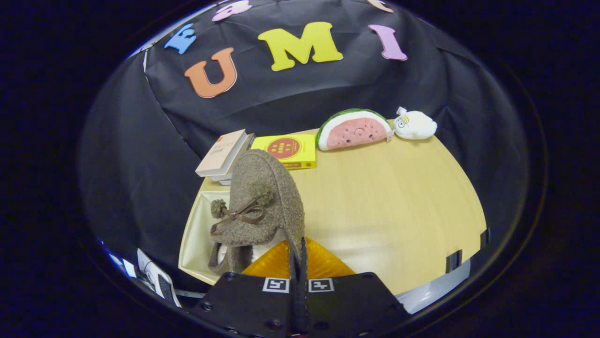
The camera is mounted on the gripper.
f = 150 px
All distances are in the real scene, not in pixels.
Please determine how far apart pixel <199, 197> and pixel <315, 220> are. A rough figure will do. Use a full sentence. The Euclidean distance from pixel <199, 197> to pixel <315, 220> measures 326 millimeters.
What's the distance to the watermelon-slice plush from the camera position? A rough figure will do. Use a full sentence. The distance between the lens and the watermelon-slice plush is 510 millimeters.
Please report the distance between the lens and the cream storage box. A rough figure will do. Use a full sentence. Along the camera's viewing axis, the cream storage box is 275 millimeters out.
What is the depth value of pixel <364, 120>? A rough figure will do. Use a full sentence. Pixel <364, 120> is at a depth of 495 millimeters.
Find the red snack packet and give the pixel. I don't see the red snack packet anywhere in the frame.
